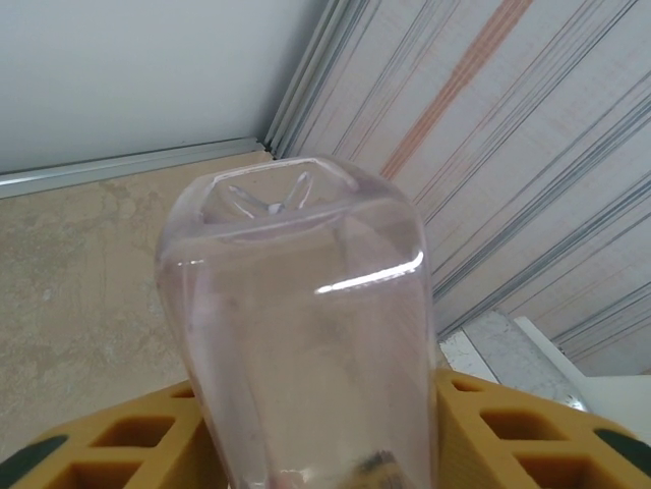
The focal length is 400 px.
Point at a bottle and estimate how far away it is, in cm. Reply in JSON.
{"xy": [292, 274], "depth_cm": 6.3}
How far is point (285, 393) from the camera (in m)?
0.07
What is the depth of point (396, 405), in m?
0.07
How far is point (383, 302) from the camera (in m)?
0.07
